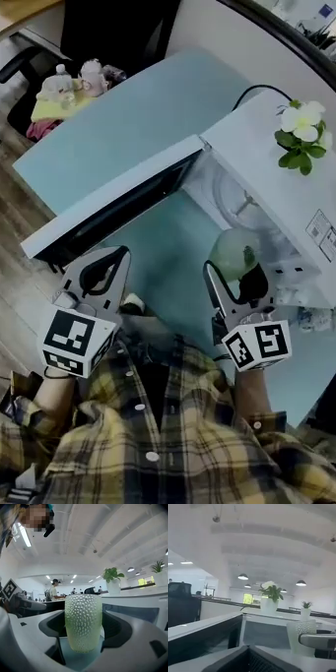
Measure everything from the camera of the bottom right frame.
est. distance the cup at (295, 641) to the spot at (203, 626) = 0.20 meters
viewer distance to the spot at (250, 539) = 3.57 meters
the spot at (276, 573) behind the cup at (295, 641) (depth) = 4.97 meters
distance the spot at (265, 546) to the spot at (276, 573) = 1.91 meters
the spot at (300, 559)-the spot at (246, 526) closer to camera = the spot at (246, 526)
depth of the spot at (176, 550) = 2.07 meters
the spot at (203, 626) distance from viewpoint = 0.13 meters
